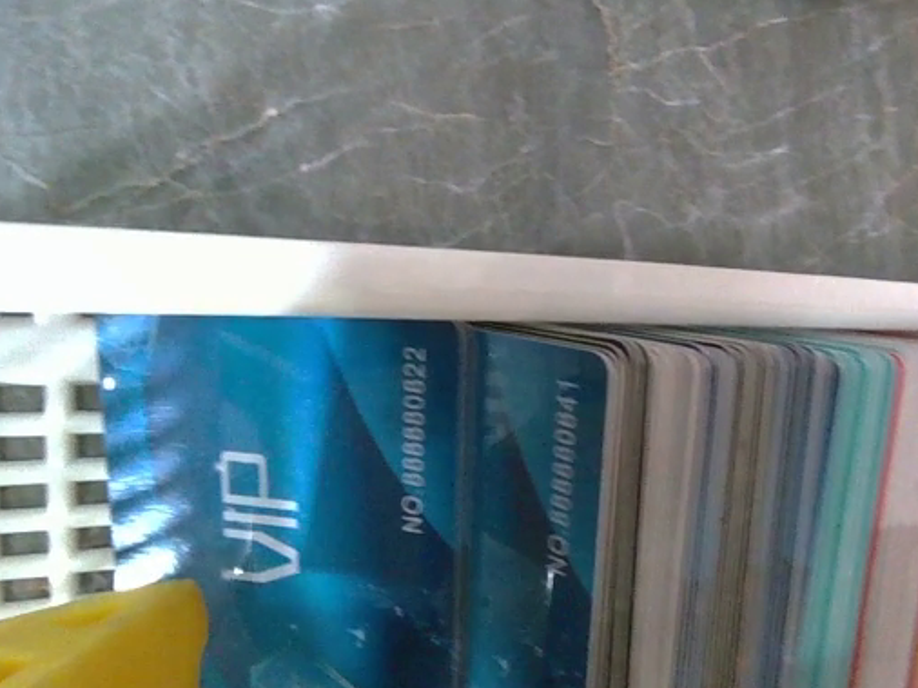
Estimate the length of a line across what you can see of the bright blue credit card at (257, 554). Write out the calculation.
Physical size ≈ 5.0 cm
Edge pixels: (118, 554), (458, 554)
Size in pixels = 458 - 118 = 340 px
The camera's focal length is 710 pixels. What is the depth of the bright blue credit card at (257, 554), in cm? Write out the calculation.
Depth = focal length · physical size / size in pixels = 710 · 5.0 / 340 = 10.4 cm
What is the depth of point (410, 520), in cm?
9.8
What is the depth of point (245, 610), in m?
0.102
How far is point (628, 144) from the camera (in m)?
0.140
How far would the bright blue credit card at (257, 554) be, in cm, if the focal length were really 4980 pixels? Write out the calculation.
Depth = focal length · physical size / size in pixels = 4980 · 5.0 / 340 = 73.2 cm
